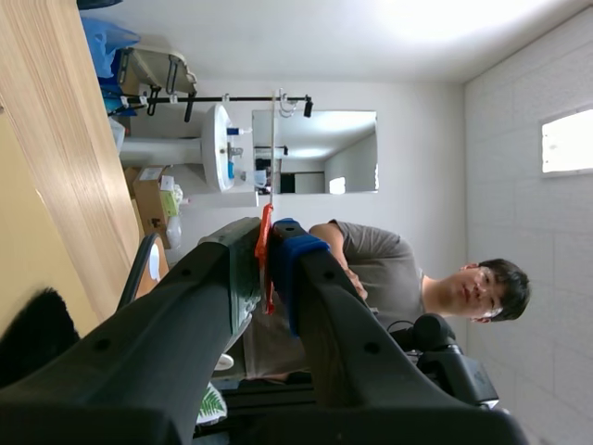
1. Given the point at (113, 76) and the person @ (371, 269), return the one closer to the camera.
the person @ (371, 269)
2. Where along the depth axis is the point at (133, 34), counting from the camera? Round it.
172cm
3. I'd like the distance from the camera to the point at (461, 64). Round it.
229cm
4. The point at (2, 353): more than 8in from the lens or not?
no
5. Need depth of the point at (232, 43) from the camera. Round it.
195cm
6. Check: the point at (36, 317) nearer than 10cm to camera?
no
